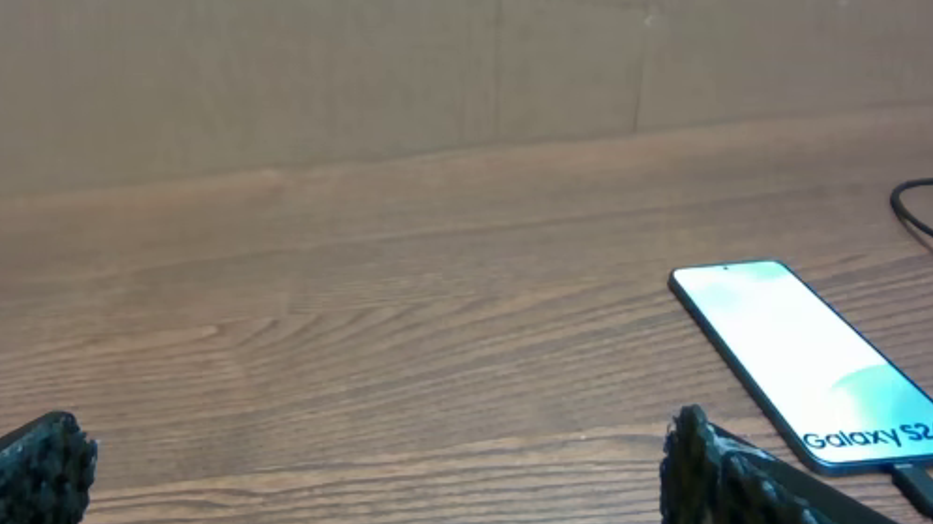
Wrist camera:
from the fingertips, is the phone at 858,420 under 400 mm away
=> Yes
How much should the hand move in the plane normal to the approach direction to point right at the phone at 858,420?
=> 227 mm to the right, 135 mm down
